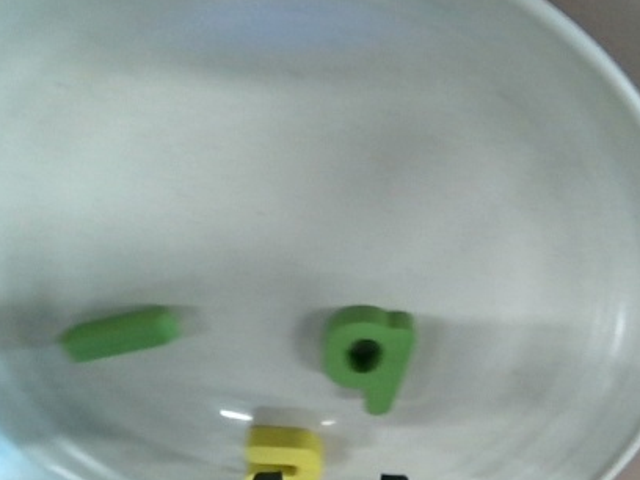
[request] Check: point (x=298, y=2) nearer than 0.21 metres to camera? (yes/no)
[reply] Yes.
[request] Check: point (x=102, y=269) nearer than 0.4 metres to camera? (yes/no)
[reply] Yes.
[request] Check: point (x=3, y=366) nearer than 0.41 metres to camera? (yes/no)
[reply] Yes.
[request] Check: point (x=436, y=167) nearer than 0.07 metres to camera? (yes/no)
[reply] No.
